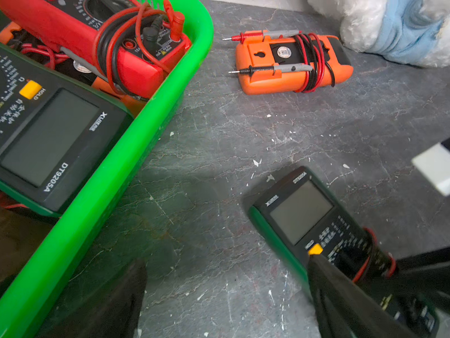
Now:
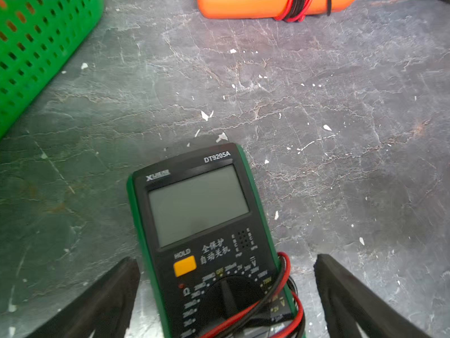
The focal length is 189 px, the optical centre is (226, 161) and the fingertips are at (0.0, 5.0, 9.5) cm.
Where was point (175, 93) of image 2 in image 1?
[233, 148]
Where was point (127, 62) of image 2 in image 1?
[199, 129]
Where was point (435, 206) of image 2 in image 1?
[445, 224]
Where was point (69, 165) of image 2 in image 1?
[168, 204]
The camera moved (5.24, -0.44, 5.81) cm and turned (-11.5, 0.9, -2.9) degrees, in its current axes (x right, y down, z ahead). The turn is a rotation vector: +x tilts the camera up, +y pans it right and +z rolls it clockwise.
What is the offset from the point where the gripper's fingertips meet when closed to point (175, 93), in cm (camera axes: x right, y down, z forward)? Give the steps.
Same point in image 1: (233, 148)
Lens distortion: small
Without the rotation = (233, 148) rotated by (11.5, -0.9, 2.9) degrees = (232, 109)
Disparity in x = 232 − 175 = 57 px
Pixels from centre = 232 − 226 = 6 px
Depth = (focal length × move right − pixels from centre × move ahead) / disparity = (189 × 5.24 − 6 × 5.81) / 57 = (990.36 − 34.86) / 57 = 955.5 / 57 = 16.8 cm
Right of the camera ≈ -4.5 cm
Down from the camera ≈ -5.6 cm
From the fingertips = (right, down, depth) − fingertips = (-4.5, -5.6, 16.8) − (0.0, 5.0, 9.5) = (-4.5, -10.6, 7.3) cm
If I closed now, would that point be between the fingertips? no
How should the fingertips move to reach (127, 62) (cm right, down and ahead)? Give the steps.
Same point in image 1: (199, 129)
Lens distortion: small
Without the rotation = (199, 129) rotated by (11.5, -0.9, 2.9) degrees = (197, 86)
Disparity in x = 197 − 127 = 70 px
Pixels from centre = 197 − 226 = -29 px
Depth = (focal length × move right − pixels from centre × move ahead) / disparity = (189 × 5.24 − (-29) × 5.81) / 70 = (990.36 − (-168.49)) / 70 = 1158.85 / 70 = 16.6 cm
Right of the camera ≈ -8.7 cm
Down from the camera ≈ -8.1 cm
From the fingertips = (right, down, depth) − fingertips = (-8.7, -8.1, 16.6) − (0.0, 5.0, 9.5) = (-8.7, -13.1, 7.1) cm
If I closed now, would that point be between the fingertips? no
